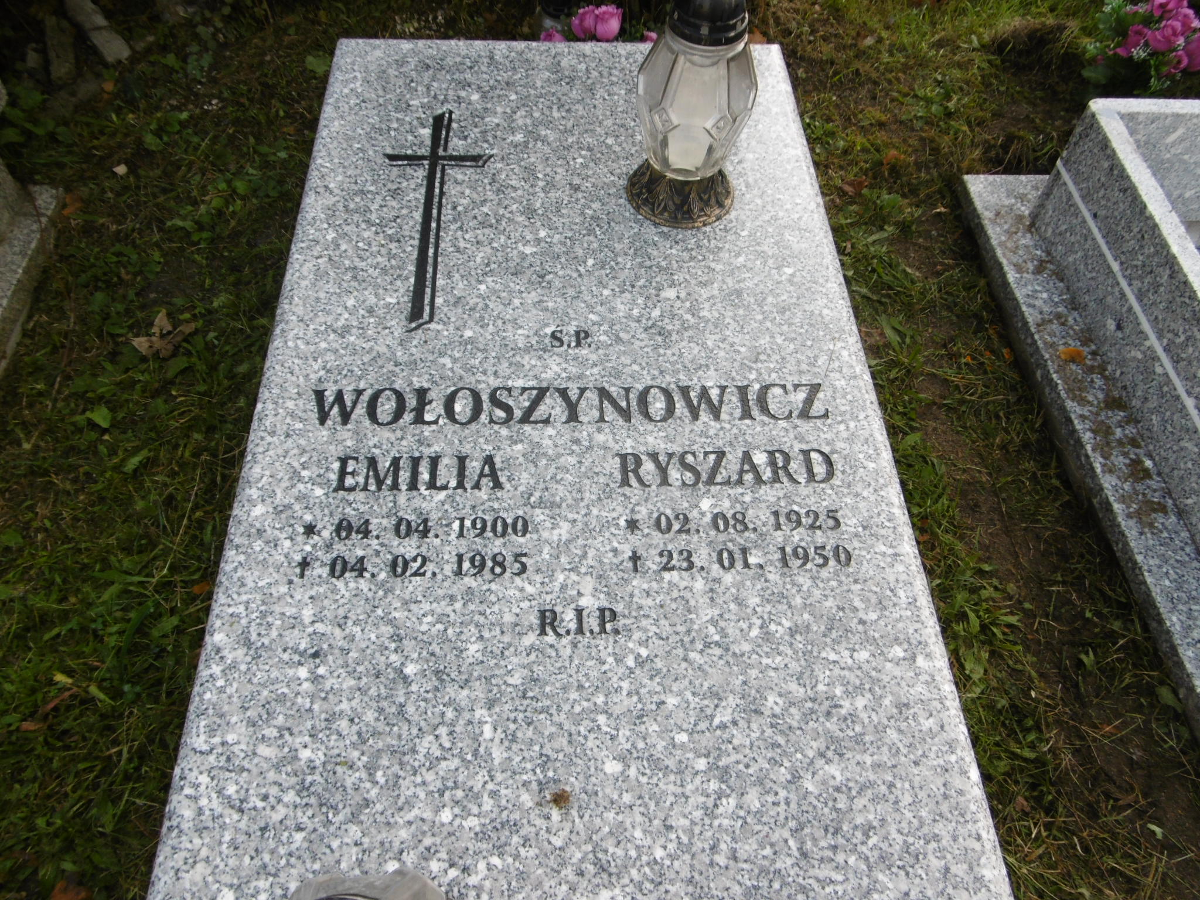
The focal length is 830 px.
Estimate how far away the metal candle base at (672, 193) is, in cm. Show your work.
Opposite edges: (626, 190), (732, 202)
True size ≈ 16.2 cm
Size in the image = sqrt((732 - 626)^2 + (202 - 190)^2) = 107 px
Depth = focal length * true size / size in the image = 830 * 16.2 / 107 = 125.7 cm
